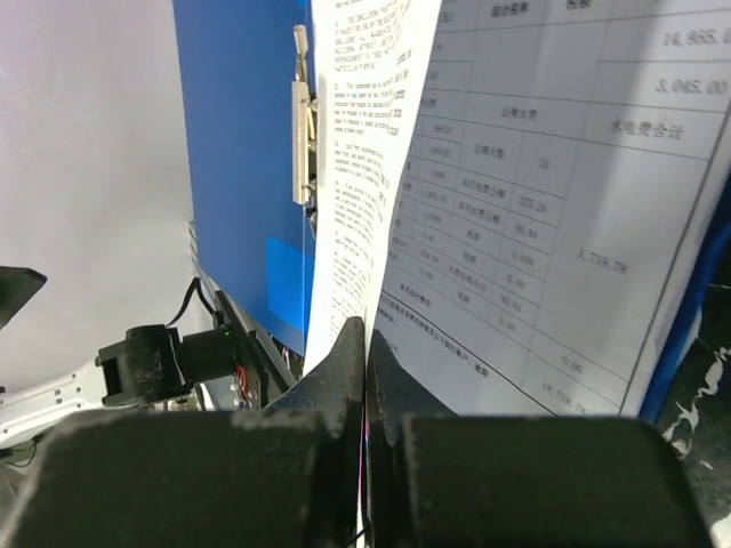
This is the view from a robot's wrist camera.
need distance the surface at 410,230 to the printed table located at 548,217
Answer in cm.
I get 7.6 cm.
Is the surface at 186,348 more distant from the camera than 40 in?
No
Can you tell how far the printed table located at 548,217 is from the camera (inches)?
Maybe 5.9 in.
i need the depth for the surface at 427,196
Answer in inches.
Maybe 7.8 in.
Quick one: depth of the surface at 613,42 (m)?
The surface at 613,42 sits about 0.122 m away.
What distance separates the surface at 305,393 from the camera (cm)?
8.7 cm from the camera.
